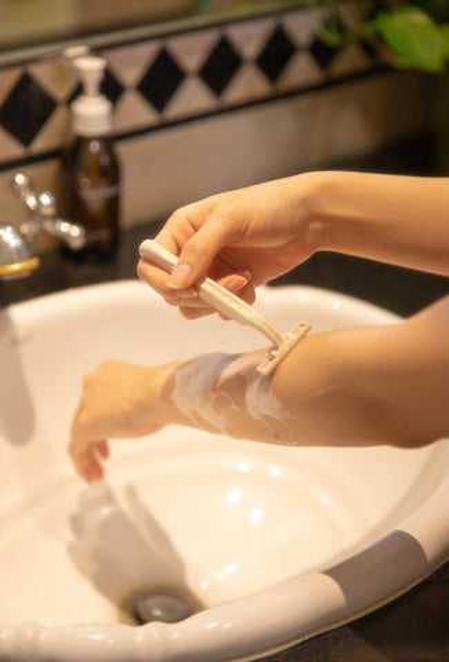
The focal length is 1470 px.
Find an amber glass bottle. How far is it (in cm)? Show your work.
Location: (91, 166)
Endpoints: (87, 57), (96, 258)
Apparent size = √((96 − 87)² + (258 − 57)²) = 201 px
Physical size ≈ 19.3 cm
Depth = focal length × physical size / apparent size = 1470 × 19.3 / 201 = 141.1 cm
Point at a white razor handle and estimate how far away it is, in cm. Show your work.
Location: (213, 293)
Endpoints: (141, 243), (282, 341)
Apparent size = √((282 − 141)² + (341 − 243)²) = 172 px
Physical size ≈ 12.5 cm
Depth = focal length × physical size / apparent size = 1470 × 12.5 / 172 = 106.8 cm
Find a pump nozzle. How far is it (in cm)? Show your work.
Location: (91, 98)
Endpoints: (89, 55), (93, 135)
Apparent size = √((93 − 89)² + (135 − 55)²) = 80 px
Physical size ≈ 7.5 cm
Depth = focal length × physical size / apparent size = 1470 × 7.5 / 80 = 137.8 cm
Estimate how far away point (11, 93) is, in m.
1.372
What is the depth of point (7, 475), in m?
1.327
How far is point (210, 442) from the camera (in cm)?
140.5
